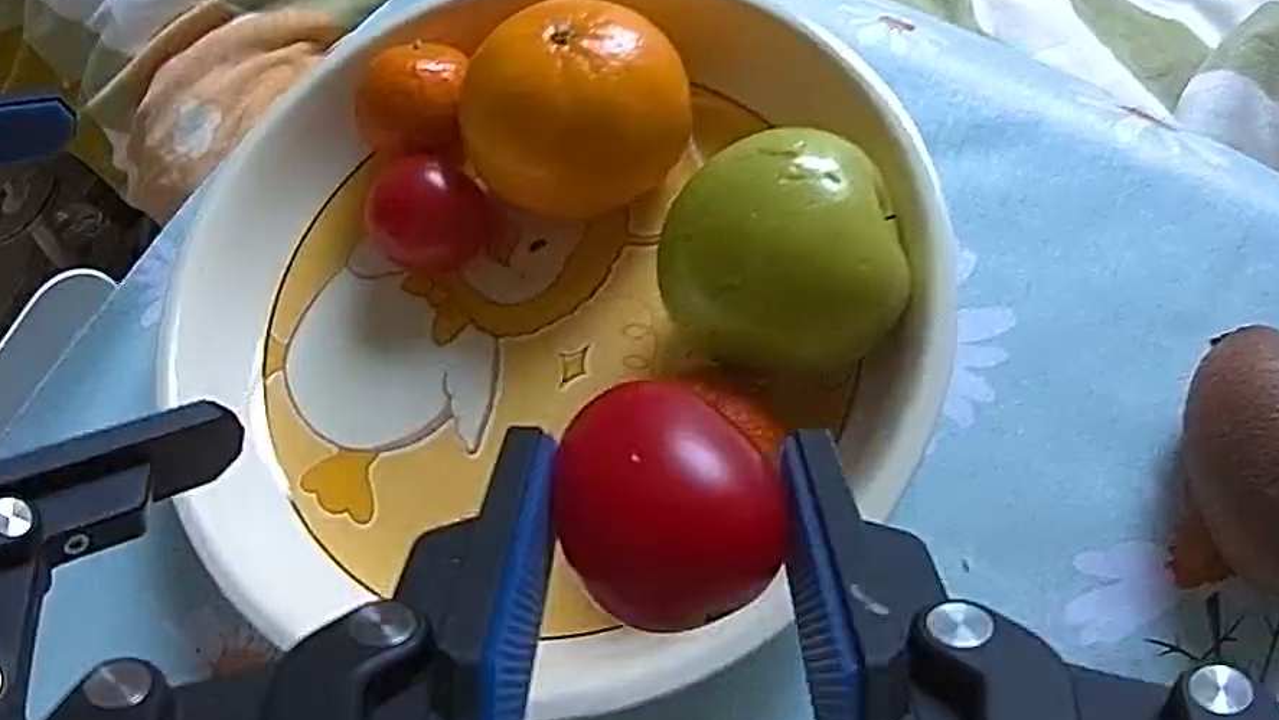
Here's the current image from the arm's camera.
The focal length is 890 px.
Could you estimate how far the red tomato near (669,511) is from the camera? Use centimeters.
10.0 centimeters.

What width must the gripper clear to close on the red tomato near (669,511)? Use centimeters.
2.7 centimeters.

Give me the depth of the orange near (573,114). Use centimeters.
20.3 centimeters.

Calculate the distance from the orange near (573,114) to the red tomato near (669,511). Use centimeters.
12.1 centimeters.

